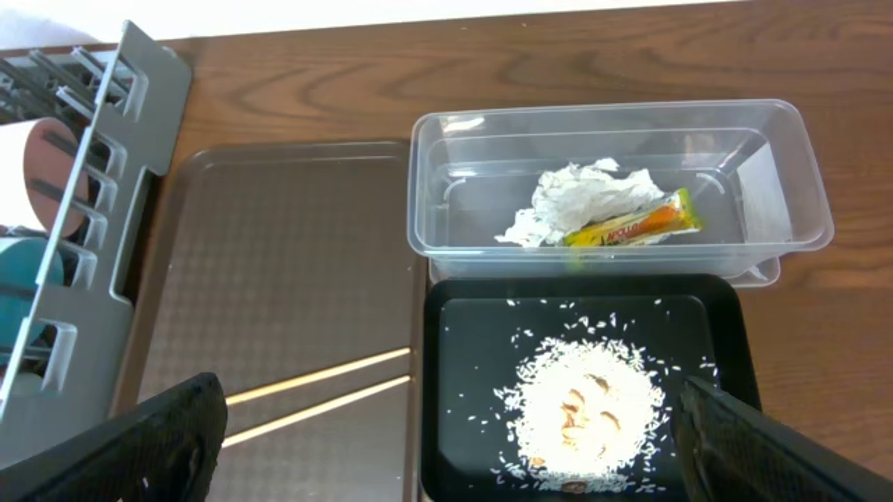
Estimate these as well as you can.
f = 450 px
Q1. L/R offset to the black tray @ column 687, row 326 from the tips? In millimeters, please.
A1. That's 220 mm right.

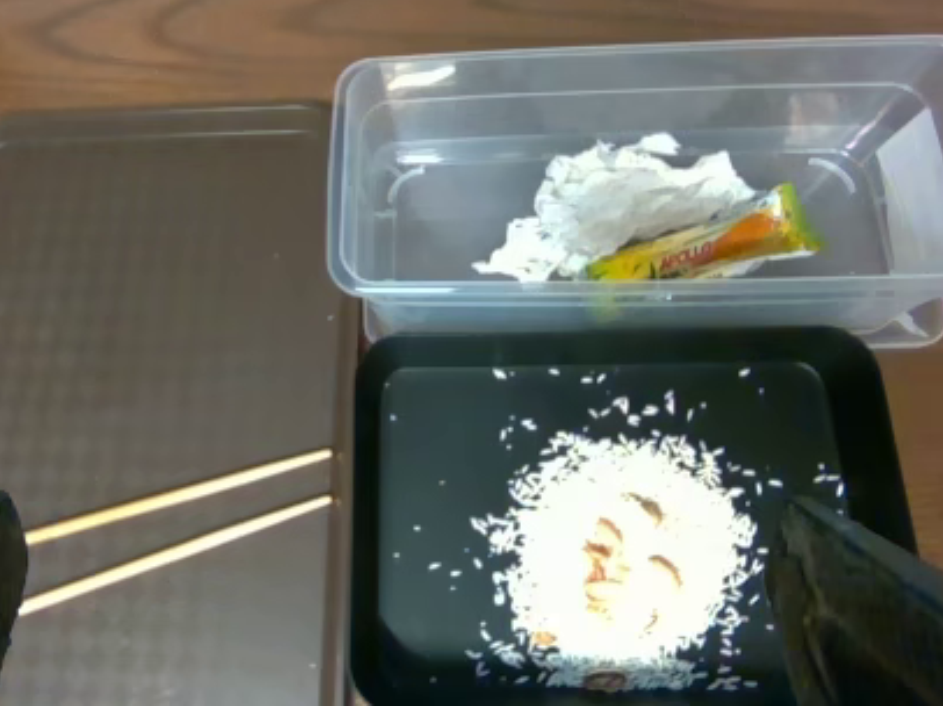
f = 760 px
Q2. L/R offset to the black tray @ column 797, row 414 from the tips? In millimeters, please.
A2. That's 223 mm right.

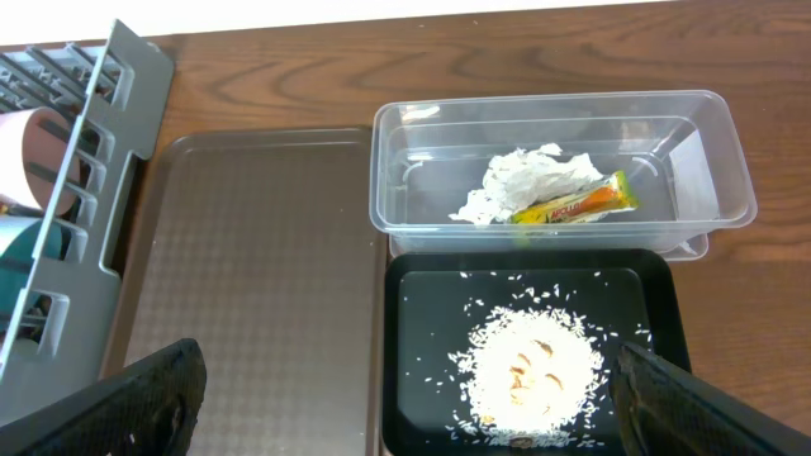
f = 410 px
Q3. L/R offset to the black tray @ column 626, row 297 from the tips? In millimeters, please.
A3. That's 223 mm right.

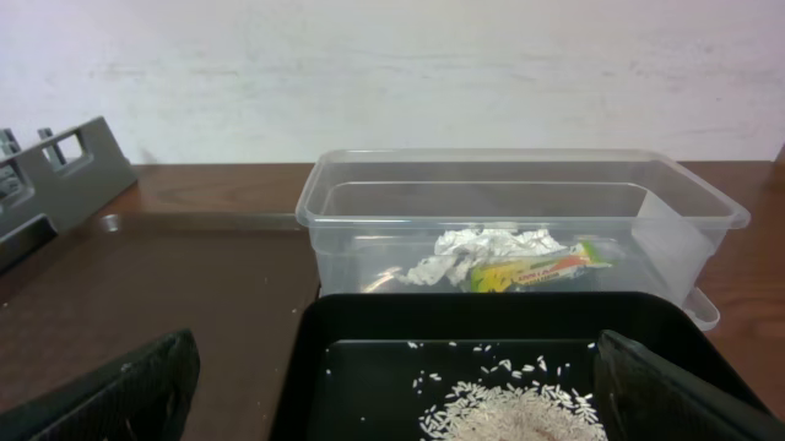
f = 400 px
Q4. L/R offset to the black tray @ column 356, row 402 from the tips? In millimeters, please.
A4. That's 23 mm left.

